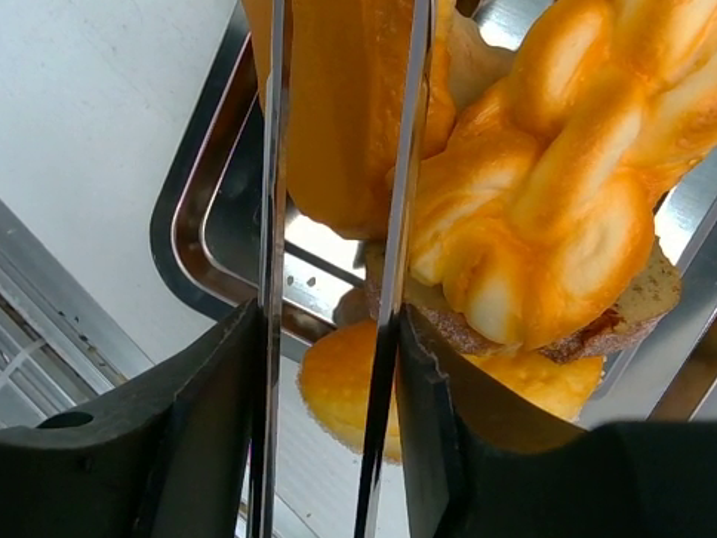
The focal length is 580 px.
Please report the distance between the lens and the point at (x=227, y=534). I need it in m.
0.107 m
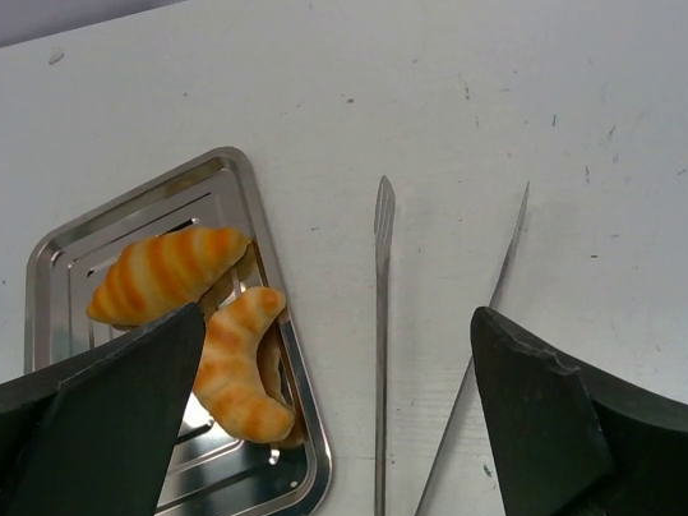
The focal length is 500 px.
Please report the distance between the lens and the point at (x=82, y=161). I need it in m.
0.580 m
